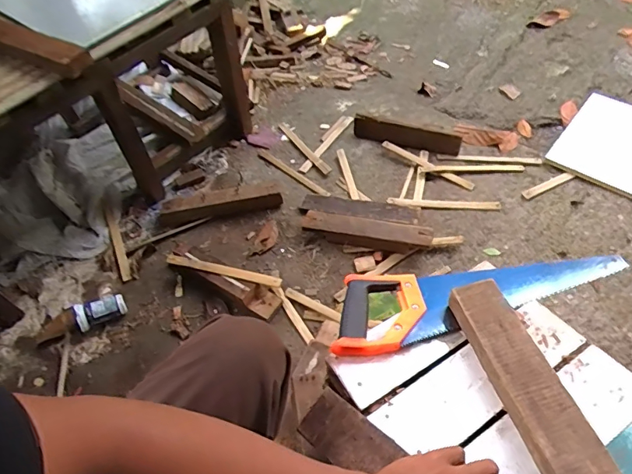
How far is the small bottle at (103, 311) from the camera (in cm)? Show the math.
Edges: (74, 320), (125, 303)
Actual size ≈ 12.0 cm
Apparent size = √((125 - 74)² + (320 - 303)²) = 54 px
Focal length ≈ 460 px
Distance = focal length · actual size / apparent size = 460 · 12.0 / 54 = 102.2 cm
